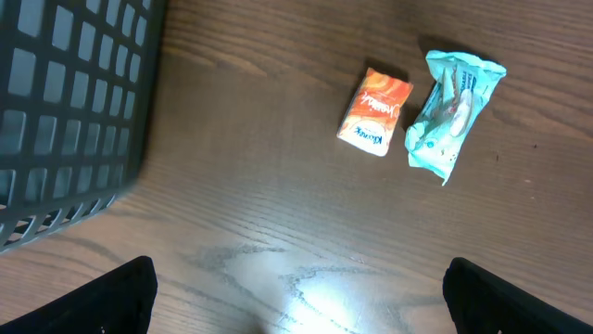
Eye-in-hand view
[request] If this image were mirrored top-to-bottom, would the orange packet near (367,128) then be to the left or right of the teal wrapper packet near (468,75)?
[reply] left
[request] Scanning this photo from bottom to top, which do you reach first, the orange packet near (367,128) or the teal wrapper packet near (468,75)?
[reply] the orange packet
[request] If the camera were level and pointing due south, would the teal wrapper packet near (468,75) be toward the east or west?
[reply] west
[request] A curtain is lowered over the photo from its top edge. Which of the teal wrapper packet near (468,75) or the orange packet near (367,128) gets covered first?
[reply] the teal wrapper packet
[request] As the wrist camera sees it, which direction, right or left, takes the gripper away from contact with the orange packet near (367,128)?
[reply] left
